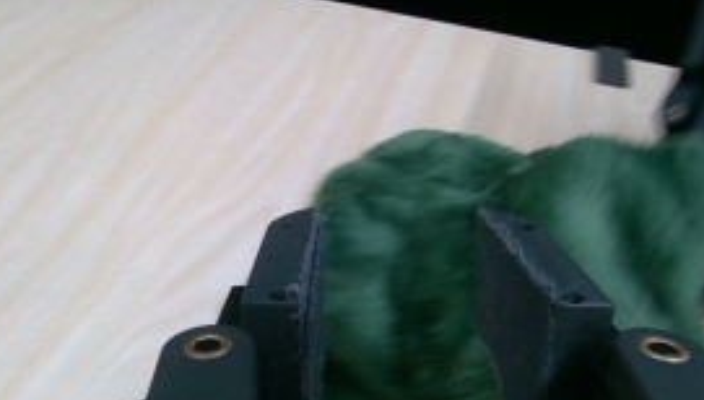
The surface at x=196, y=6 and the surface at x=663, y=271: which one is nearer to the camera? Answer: surface at x=663, y=271
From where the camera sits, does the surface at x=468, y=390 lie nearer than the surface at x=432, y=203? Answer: Yes
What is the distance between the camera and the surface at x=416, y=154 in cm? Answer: 18.3
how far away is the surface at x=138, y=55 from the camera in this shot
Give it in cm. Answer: 37.0
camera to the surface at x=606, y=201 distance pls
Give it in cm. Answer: 14.5
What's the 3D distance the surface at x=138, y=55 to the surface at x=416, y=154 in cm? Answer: 25.8
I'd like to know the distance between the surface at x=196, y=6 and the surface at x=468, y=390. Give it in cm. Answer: 37.2
